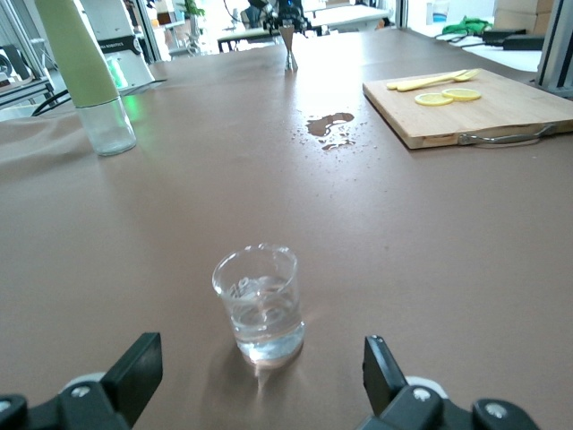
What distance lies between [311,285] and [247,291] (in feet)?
0.187

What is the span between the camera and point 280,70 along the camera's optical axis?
105.8 cm

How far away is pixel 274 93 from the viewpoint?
808 millimetres

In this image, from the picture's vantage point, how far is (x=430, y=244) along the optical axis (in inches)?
11.32

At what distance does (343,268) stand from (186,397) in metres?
0.143

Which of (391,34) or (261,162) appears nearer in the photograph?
(261,162)

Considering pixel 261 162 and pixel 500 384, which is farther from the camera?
pixel 261 162

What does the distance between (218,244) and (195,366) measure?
12.9cm

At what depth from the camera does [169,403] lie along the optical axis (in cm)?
19.9

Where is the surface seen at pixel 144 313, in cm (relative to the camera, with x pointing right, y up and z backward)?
(-10.9, -7.4, -26.1)

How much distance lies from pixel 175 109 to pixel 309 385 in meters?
0.749

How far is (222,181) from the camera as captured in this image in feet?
1.445

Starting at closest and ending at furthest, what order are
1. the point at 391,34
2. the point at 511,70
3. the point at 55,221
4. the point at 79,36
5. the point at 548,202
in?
the point at 548,202
the point at 55,221
the point at 79,36
the point at 511,70
the point at 391,34

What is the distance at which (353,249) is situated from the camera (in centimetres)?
29.5

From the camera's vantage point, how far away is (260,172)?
1.474ft

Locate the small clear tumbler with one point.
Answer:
(258,305)

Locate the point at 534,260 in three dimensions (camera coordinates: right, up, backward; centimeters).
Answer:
(18.3, -3.3, -25.7)

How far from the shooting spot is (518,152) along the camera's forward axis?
0.406 m
